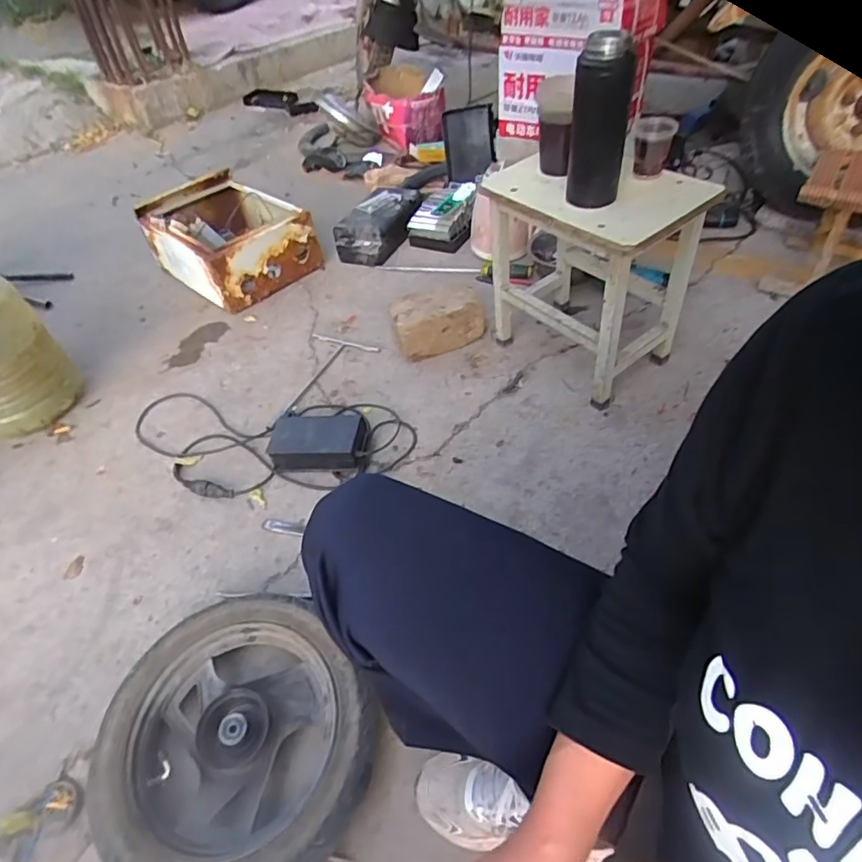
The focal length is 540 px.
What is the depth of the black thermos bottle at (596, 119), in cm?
80.8
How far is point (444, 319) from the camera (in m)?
1.163
